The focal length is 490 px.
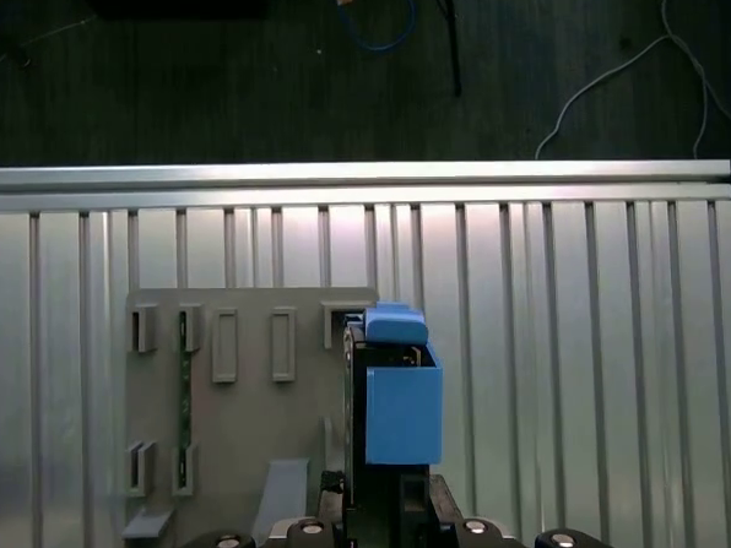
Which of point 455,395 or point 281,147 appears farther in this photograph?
point 281,147

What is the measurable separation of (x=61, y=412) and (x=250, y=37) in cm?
110.7

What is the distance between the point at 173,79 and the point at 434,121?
0.668m

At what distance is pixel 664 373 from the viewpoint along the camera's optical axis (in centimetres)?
43.5

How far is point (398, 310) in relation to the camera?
0.458 ft

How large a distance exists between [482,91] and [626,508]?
3.619ft

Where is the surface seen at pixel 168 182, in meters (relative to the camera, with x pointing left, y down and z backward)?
(0.163, -0.076, -0.400)

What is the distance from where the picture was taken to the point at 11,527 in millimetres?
375

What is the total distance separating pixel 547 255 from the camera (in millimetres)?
435

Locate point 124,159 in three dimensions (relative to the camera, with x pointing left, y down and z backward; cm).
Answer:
(59.4, -28.1, -118.4)

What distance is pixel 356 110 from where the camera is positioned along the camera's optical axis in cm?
124.3

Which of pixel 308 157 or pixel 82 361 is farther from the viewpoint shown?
pixel 308 157

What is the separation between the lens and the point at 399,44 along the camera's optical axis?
1266 millimetres

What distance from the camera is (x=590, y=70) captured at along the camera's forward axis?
132.1 centimetres

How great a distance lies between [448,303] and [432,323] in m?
0.022

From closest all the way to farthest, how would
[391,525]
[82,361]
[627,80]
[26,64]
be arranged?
1. [391,525]
2. [82,361]
3. [26,64]
4. [627,80]

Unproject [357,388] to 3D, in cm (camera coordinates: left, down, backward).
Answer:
(0.2, 3.0, -12.9)

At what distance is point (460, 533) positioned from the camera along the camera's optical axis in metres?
0.107

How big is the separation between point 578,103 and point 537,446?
1158 millimetres

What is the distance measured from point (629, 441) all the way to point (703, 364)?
99mm

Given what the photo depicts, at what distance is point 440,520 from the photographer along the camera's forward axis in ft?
0.375

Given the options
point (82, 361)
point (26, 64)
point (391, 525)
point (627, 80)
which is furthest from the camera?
point (627, 80)

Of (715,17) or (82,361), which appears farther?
(715,17)
